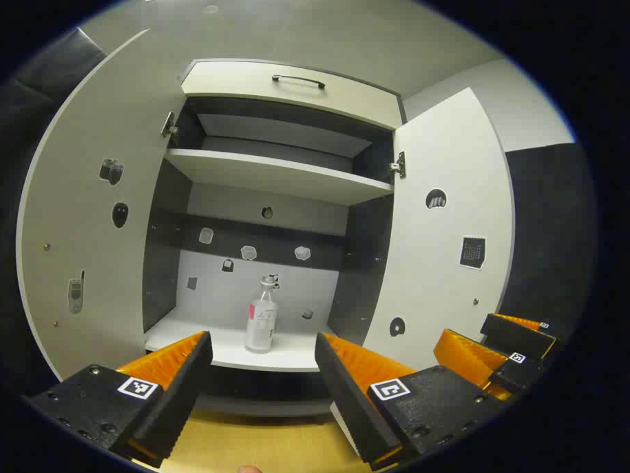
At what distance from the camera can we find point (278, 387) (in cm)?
48.0

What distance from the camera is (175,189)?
1.473ft

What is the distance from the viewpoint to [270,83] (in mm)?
364

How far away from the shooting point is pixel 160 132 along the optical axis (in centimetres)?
27.0

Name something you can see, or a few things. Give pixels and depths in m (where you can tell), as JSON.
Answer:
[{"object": "bottle", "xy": [261, 316], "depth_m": 0.412}, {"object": "desk", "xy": [254, 449]}]

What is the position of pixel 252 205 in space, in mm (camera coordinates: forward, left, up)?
(637, 186, 106)

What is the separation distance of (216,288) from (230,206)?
29.0 cm

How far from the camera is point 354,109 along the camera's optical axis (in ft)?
1.36

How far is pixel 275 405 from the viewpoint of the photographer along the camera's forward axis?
392 millimetres

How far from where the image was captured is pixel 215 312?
0.59m

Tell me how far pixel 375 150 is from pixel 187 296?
732 mm

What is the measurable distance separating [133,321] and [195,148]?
52.3 cm

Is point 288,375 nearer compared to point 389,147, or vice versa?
point 389,147

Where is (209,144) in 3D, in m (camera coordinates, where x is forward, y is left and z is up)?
(0.603, 0.328, 0.348)

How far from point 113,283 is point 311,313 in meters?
0.58

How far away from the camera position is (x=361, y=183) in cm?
45.1

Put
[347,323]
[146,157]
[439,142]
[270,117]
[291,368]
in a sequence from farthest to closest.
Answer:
1. [347,323]
2. [270,117]
3. [291,368]
4. [439,142]
5. [146,157]
